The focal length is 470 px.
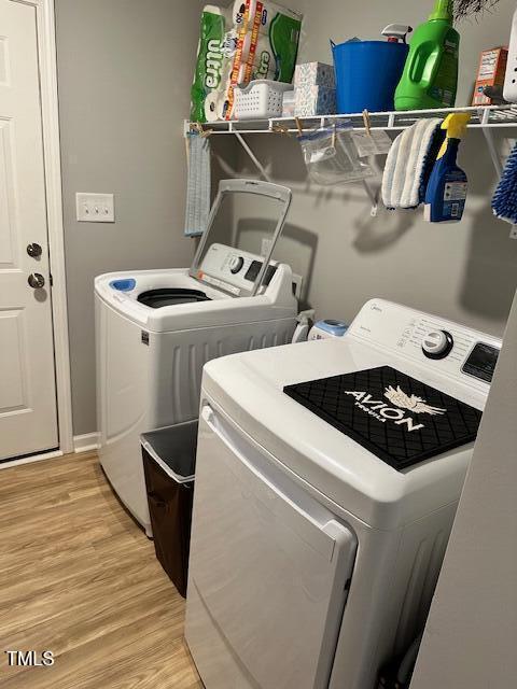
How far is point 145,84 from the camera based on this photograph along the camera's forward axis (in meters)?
2.21

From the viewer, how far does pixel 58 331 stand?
2305 millimetres

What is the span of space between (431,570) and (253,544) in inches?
14.8

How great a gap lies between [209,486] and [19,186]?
164 cm

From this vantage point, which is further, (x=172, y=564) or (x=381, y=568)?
(x=172, y=564)

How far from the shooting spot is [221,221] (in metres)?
2.58

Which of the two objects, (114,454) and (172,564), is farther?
(114,454)

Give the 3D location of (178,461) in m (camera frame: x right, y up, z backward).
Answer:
(-0.32, -0.46, -1.86)

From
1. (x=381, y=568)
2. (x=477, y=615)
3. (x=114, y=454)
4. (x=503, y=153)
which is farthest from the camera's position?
(x=114, y=454)

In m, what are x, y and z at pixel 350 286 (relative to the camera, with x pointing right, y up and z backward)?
(0.38, 0.24, -1.92)

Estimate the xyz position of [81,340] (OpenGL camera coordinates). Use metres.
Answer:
(-0.89, 0.02, -2.38)

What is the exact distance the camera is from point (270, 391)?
109 cm

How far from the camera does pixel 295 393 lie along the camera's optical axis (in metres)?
1.07

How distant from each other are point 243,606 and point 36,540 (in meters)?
1.18

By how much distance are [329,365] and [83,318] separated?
1.52 meters

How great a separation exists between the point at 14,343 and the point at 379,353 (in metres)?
1.73

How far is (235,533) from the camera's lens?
1.13 metres

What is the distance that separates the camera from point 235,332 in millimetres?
1846

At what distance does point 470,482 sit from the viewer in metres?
0.57

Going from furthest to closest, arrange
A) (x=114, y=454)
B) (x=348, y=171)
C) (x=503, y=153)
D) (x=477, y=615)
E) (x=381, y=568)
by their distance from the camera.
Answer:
(x=114, y=454) > (x=348, y=171) > (x=503, y=153) > (x=381, y=568) > (x=477, y=615)

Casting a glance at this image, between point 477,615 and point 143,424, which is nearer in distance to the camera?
point 477,615

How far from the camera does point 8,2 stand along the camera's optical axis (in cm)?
187

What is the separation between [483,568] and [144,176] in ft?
7.38
